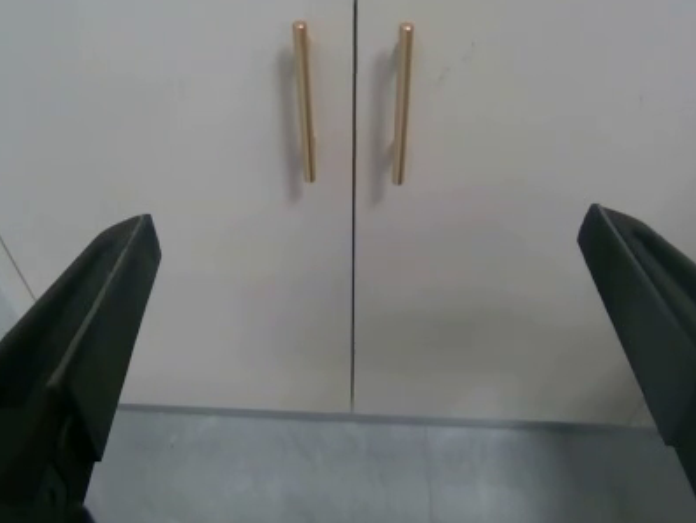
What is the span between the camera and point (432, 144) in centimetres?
50.4

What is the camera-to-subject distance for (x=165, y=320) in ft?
2.281

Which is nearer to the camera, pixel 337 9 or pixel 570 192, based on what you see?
pixel 337 9

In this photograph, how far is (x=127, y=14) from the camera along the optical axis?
1.410 feet

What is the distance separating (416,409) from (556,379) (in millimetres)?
194

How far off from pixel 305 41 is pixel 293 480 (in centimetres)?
66.5

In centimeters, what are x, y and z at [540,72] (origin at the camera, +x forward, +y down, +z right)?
(45.2, -14.7, 15.0)

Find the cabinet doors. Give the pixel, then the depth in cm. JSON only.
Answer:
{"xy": [342, 179], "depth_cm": 53.5}

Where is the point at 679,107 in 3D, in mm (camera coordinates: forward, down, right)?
(471, -124, 267)

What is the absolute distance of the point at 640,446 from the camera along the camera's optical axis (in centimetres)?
90.9

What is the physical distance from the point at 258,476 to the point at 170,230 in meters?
0.453

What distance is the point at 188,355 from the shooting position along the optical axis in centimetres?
74.5

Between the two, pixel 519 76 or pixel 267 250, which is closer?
pixel 519 76

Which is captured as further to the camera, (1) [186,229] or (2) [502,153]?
(1) [186,229]

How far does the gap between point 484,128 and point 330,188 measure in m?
0.149

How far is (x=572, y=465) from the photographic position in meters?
0.885

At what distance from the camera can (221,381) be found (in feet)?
2.578

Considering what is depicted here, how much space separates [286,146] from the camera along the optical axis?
0.510 metres
